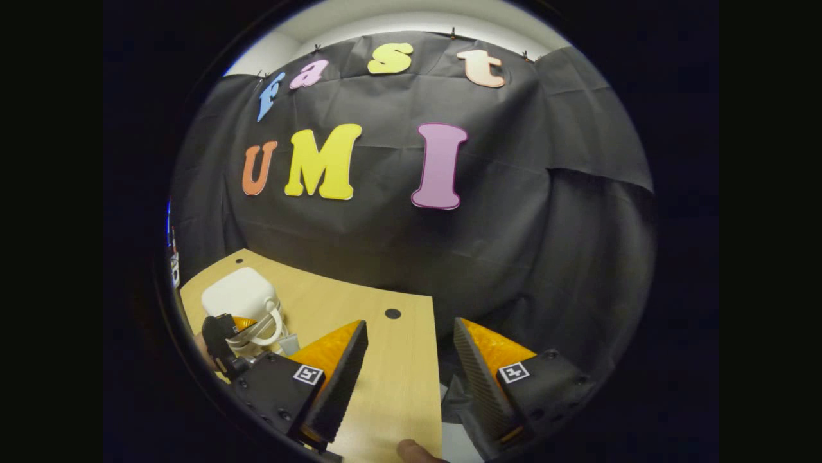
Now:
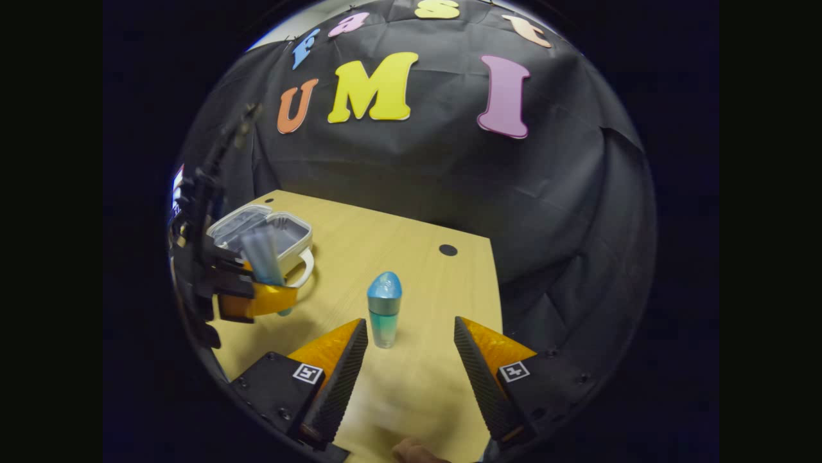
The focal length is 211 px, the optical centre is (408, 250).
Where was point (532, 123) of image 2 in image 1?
[465, 190]
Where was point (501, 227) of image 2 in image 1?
[441, 286]
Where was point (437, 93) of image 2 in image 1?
[376, 172]
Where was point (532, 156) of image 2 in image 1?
[467, 219]
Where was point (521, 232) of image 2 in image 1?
[461, 289]
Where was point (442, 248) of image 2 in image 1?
[387, 312]
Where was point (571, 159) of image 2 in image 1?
[505, 217]
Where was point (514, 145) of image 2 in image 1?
[449, 213]
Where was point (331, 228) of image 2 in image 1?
[294, 296]
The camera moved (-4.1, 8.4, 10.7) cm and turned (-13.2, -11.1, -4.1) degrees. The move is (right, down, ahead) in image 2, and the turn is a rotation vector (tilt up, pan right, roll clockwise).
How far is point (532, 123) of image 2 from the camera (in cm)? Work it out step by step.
Same point in image 1: (465, 190)
Lens distortion: too large to triangulate
Estimated depth ~ 45.1 cm
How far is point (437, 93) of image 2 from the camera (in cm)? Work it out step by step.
Same point in image 1: (376, 172)
Lens distortion: too large to triangulate
Estimated depth ~ 47.2 cm
